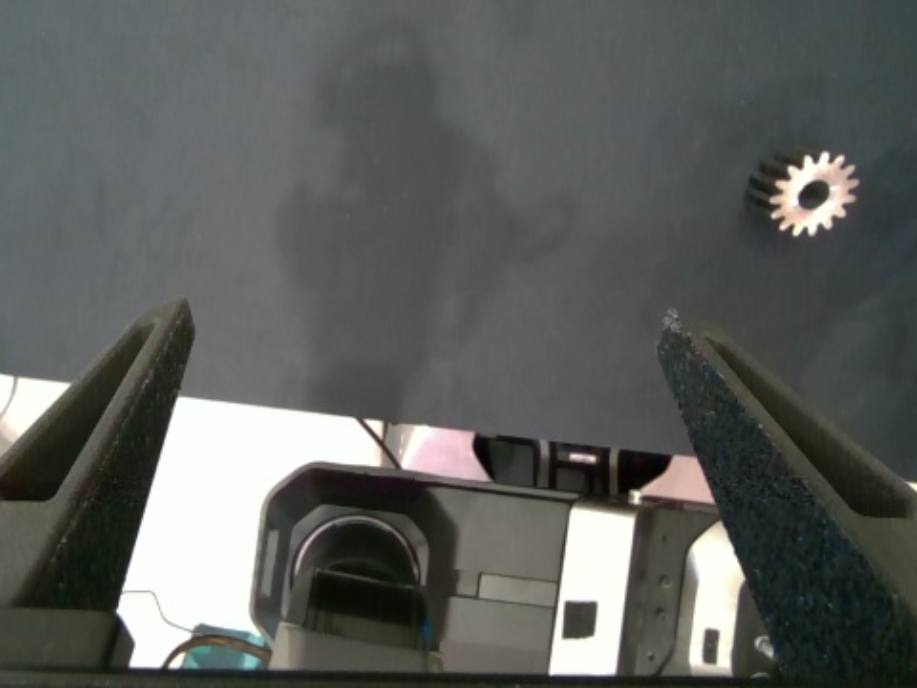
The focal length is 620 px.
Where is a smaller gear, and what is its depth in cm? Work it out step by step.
Pixel: (801, 184)
Endpoints: (800, 156), (808, 234)
Span in pixels = √((808 - 800)² + (234 - 156)²) = 78 px
Physical span ≈ 4.0 cm
Distance = focal length · physical span / span in pixels = 620 · 4.0 / 78 = 31.8 cm
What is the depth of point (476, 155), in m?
0.33
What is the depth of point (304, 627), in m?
0.32
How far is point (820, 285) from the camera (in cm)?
35.5
